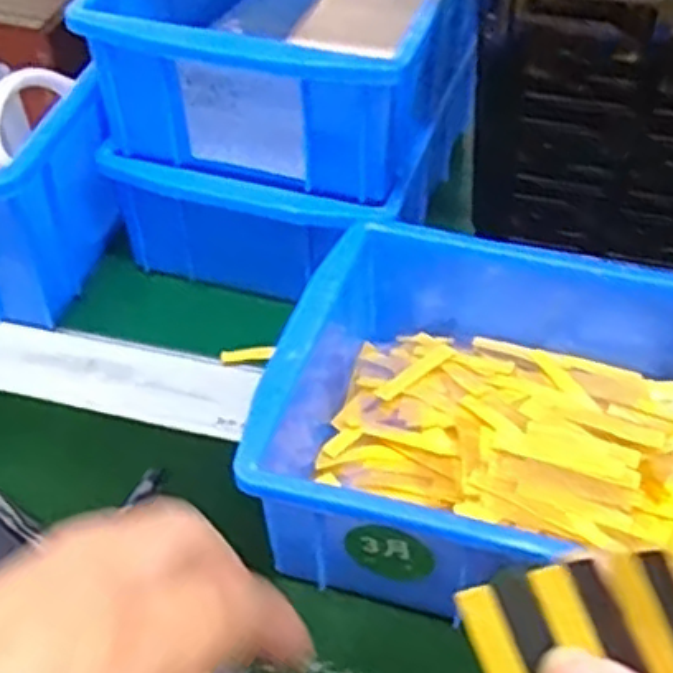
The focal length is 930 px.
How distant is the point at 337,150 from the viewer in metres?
0.368

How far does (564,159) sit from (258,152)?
122 millimetres

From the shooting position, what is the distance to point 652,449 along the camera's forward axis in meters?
0.328

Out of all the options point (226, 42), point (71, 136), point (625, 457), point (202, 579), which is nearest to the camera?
point (202, 579)

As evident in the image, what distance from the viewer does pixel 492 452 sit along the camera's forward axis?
32.1cm

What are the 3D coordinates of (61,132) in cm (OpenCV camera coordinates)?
(-10.8, -7.9, 37.8)

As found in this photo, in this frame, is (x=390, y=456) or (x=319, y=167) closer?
(x=390, y=456)

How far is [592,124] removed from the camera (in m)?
0.354

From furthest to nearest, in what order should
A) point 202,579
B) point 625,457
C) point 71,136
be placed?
point 71,136 > point 625,457 > point 202,579

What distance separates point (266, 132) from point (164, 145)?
48 millimetres

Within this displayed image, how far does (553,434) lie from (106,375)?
0.188 meters

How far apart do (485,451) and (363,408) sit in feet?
0.167

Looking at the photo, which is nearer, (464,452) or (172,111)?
(464,452)

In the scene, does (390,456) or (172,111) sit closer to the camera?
(390,456)

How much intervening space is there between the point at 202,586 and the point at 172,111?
0.233 metres

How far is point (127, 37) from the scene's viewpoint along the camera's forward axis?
360 mm

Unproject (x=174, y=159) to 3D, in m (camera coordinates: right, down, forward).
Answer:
(-0.067, -0.072, 0.398)

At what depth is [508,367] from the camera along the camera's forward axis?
35.9cm

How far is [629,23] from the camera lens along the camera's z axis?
11.93 inches

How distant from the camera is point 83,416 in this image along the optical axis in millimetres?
372

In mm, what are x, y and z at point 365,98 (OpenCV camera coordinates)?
(11, -85, 350)

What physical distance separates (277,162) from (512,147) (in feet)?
0.308

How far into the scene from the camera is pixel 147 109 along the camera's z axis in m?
0.386
